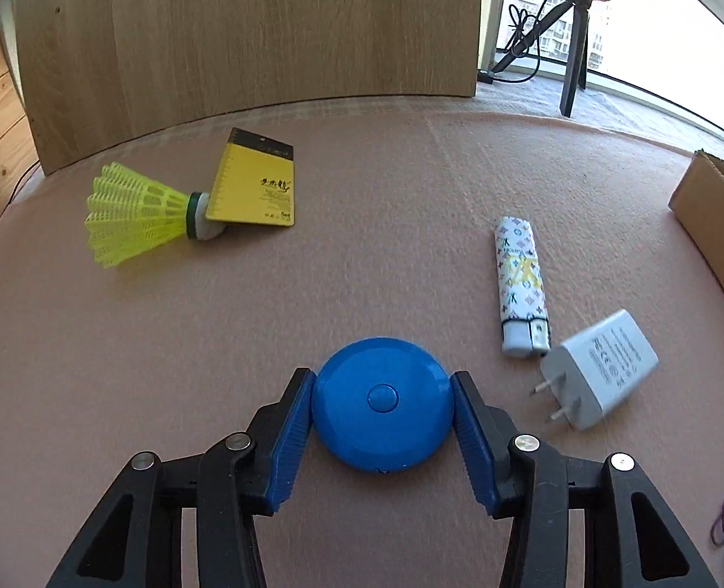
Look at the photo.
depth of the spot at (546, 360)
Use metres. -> Somewhere near 0.122 metres.
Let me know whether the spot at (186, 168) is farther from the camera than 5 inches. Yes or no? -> yes
